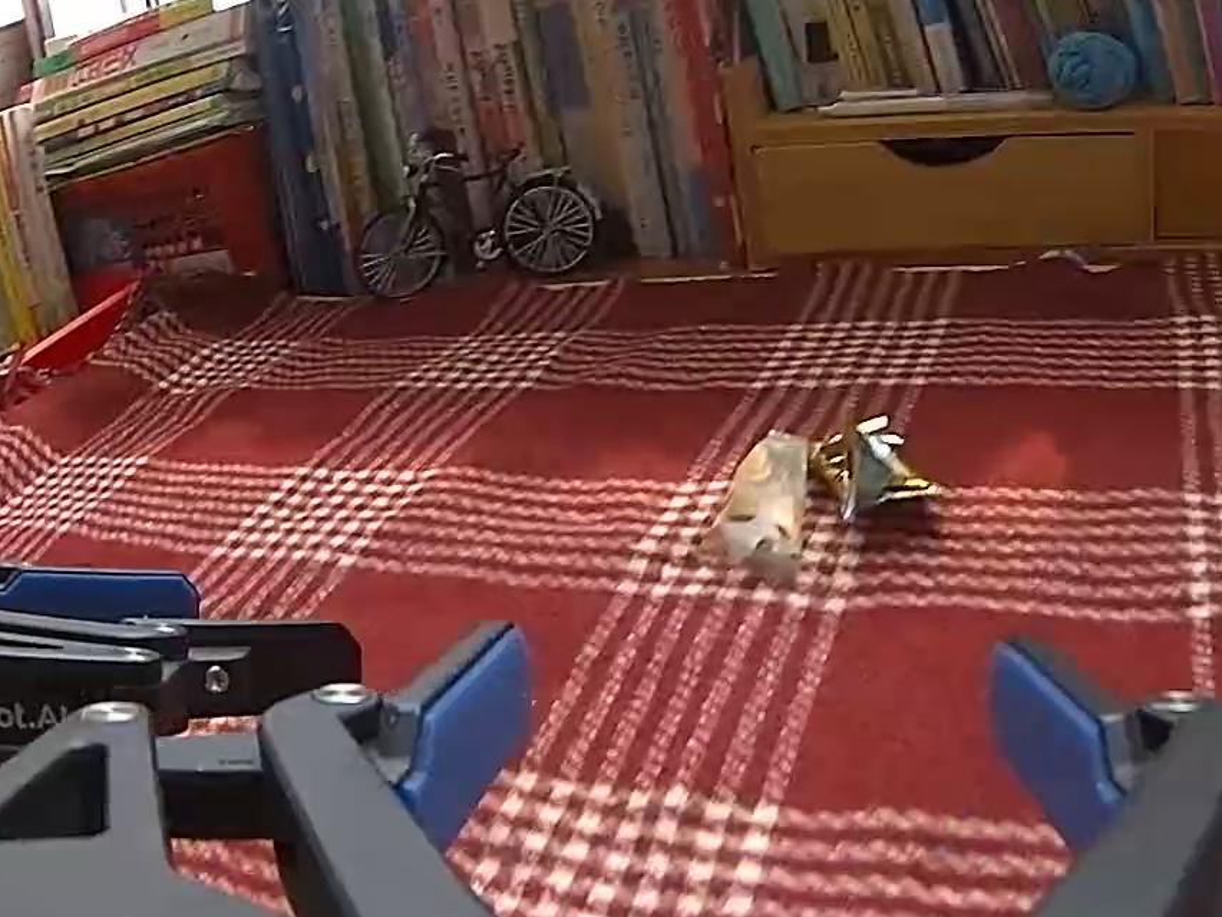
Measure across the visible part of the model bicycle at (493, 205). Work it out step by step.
Actual size ≈ 15.9 cm
Edges: (367, 224), (587, 192)
Apparent size = sqrt((587 - 367)^2 + (224 - 192)^2) = 222 px
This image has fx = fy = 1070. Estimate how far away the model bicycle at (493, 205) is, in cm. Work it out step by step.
Distance from the camera = focal length * actual size / apparent size = 1070 * 15.9 / 222 = 76.6 cm
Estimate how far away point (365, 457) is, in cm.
51.0
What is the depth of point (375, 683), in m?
0.357
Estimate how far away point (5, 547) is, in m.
0.467
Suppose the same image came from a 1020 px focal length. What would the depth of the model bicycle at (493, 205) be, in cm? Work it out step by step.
Distance from the camera = focal length * actual size / apparent size = 1020 * 15.9 / 222 = 73.1 cm
